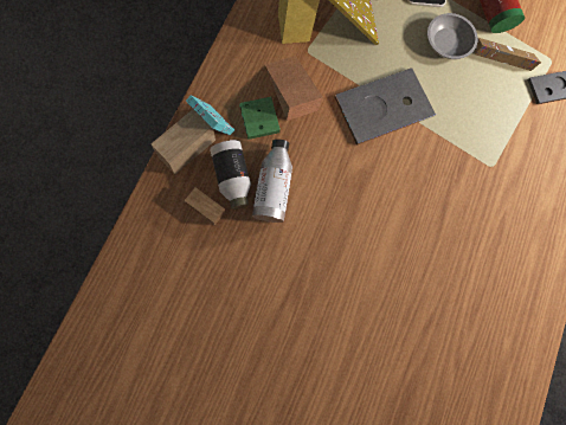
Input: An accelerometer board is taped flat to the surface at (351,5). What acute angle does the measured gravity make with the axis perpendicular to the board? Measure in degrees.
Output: 54
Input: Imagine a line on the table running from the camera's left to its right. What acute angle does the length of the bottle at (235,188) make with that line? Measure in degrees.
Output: 75
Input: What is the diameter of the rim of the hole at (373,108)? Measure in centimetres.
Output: 5.1
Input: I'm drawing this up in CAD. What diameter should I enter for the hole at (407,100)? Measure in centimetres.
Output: 1.8
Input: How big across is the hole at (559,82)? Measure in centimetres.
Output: 2.7
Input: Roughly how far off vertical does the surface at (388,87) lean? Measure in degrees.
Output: 90
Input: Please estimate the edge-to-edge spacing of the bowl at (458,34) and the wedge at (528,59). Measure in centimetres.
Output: 0.8
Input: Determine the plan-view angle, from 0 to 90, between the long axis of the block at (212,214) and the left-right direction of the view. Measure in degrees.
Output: 36
